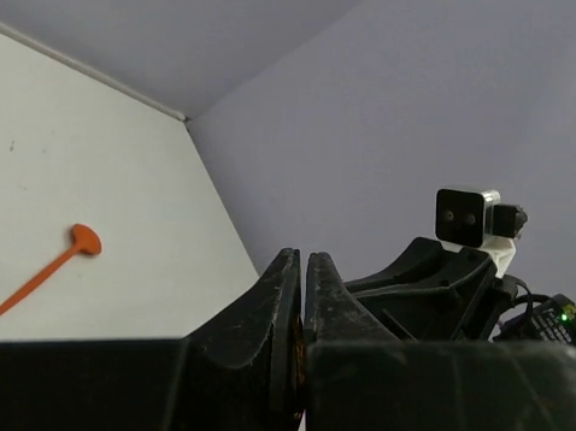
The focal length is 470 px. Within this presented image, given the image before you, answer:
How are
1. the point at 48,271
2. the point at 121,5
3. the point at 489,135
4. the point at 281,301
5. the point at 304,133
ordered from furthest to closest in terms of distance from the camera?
the point at 304,133 → the point at 489,135 → the point at 121,5 → the point at 48,271 → the point at 281,301

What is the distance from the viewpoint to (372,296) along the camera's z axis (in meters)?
0.246

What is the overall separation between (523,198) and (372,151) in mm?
283

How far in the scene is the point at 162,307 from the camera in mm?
587

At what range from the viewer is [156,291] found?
1.941 feet

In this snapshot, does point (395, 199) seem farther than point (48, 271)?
Yes

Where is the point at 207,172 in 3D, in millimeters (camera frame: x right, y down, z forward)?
(-169, -91, 1018)

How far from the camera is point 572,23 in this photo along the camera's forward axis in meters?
0.782

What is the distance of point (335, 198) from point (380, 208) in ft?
0.295

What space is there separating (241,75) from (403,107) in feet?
1.125

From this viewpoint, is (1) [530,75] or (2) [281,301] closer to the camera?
(2) [281,301]

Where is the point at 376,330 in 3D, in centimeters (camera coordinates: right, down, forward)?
(1.6, 2.1, 8.4)

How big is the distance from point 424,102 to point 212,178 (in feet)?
1.512

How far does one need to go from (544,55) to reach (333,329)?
891 mm

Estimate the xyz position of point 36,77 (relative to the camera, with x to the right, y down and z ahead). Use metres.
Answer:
(-0.324, -0.179, 0.629)

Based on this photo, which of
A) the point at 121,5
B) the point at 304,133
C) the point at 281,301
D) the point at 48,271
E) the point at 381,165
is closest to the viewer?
the point at 281,301

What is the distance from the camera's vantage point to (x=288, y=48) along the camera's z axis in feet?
3.193

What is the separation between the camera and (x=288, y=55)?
3.230 feet

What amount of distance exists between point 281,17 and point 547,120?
20.32 inches

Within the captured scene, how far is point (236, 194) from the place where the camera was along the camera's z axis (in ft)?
3.245

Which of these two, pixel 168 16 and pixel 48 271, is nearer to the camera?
pixel 48 271

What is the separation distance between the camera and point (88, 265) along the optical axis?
519 mm

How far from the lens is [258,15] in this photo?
0.850m
